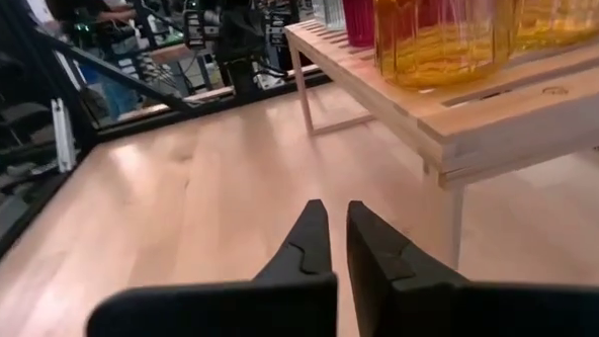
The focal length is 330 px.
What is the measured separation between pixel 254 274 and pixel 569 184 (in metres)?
0.315

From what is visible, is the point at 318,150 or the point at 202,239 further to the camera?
the point at 318,150

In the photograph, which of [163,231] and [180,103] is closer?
[163,231]

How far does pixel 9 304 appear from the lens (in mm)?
346

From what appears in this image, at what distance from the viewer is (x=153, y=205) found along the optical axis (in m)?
0.446

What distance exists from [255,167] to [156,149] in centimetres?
26.0

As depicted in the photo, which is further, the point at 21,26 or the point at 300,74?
the point at 21,26

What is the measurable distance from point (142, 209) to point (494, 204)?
1.384 ft

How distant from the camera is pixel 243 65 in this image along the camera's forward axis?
69.9cm

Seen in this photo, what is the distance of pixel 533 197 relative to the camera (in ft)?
1.018

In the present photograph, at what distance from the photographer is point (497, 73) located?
177 millimetres

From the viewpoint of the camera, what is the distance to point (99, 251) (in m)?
0.387

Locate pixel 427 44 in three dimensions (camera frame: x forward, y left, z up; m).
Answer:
(0.180, -0.071, 0.069)

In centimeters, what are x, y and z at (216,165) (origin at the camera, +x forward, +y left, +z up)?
(50.9, 12.9, 0.5)

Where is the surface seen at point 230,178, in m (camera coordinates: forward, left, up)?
(0.466, 0.098, -0.014)

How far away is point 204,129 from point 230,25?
22.6 centimetres

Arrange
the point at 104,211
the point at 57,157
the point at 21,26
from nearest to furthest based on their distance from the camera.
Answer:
the point at 104,211, the point at 21,26, the point at 57,157

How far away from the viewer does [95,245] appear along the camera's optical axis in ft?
1.310

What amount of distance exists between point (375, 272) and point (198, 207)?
378 millimetres

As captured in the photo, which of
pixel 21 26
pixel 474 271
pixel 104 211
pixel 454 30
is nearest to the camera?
pixel 454 30

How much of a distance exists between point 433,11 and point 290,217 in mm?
249

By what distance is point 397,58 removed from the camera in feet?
0.622

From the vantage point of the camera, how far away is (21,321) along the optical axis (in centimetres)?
32.1
